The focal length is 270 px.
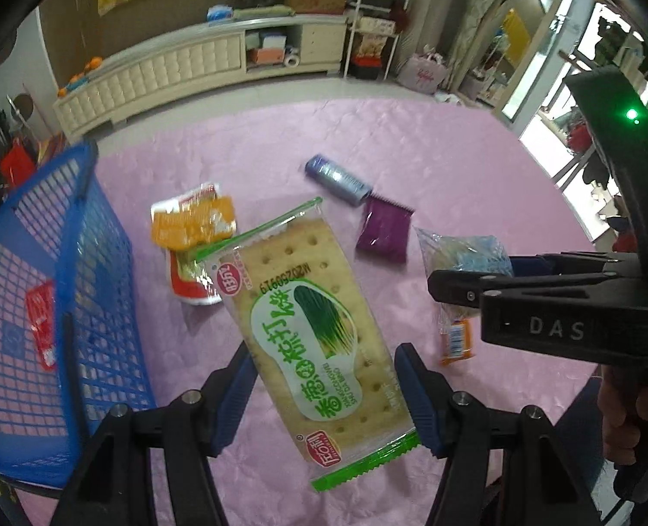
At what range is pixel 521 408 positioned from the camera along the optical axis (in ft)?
0.574

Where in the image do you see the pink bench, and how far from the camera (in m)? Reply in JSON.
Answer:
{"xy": [451, 168], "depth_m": 0.318}

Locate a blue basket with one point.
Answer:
[54, 297]

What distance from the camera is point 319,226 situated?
0.104 m

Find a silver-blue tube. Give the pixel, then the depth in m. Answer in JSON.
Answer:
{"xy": [336, 183], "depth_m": 0.257}

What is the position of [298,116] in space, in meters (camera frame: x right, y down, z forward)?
(-0.037, -0.211, 0.336)

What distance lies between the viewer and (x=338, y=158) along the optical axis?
29.6 cm

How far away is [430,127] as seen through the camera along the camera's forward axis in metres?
0.365

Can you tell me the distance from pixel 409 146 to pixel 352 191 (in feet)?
0.480

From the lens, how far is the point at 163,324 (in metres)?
0.186

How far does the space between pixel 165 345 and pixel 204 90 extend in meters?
1.478

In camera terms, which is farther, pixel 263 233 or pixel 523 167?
pixel 523 167

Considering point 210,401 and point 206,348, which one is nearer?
point 210,401

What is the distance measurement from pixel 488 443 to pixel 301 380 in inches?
2.77

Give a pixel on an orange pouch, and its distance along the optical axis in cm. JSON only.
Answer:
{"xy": [192, 222], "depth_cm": 20.8}

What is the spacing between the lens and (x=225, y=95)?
3.567 ft

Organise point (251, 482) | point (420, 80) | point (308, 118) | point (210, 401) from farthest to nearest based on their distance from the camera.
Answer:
point (420, 80) > point (308, 118) > point (251, 482) > point (210, 401)

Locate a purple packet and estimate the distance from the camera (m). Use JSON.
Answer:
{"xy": [384, 230], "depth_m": 0.244}

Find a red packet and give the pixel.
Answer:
[41, 323]

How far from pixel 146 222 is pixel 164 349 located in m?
0.137

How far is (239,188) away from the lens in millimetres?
260

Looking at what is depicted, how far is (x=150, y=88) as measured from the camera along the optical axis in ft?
2.964

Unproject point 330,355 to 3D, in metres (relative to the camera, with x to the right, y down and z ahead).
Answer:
(0.002, 0.035, 0.096)
